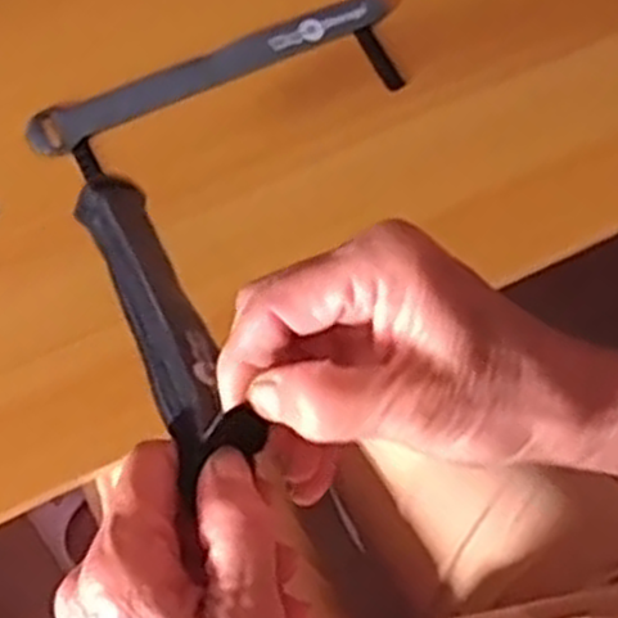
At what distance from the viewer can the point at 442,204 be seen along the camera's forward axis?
1.666 ft

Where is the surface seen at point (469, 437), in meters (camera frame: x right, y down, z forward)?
(0.044, 0.035, 0.283)

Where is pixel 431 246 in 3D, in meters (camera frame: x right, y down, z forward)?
(0.036, -0.019, 0.295)

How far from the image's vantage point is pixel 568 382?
0.293m

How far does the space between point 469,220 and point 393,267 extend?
0.760ft

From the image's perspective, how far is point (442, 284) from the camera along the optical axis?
28.8 centimetres

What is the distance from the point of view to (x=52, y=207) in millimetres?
468

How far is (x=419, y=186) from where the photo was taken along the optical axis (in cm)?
50.8

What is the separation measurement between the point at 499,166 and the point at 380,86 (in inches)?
2.87

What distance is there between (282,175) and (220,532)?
269 mm

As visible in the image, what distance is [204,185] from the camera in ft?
1.642

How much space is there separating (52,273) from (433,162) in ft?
0.655

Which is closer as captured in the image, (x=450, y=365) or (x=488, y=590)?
(x=450, y=365)

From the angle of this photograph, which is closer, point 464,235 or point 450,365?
point 450,365

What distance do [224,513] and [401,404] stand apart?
56 millimetres

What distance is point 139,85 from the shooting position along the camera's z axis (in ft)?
1.632

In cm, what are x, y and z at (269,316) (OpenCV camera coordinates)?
(-1.2, 0.2, 29.3)

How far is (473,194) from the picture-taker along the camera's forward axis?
0.507 meters

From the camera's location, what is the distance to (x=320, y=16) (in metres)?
0.514

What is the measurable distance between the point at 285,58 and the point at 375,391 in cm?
27.9
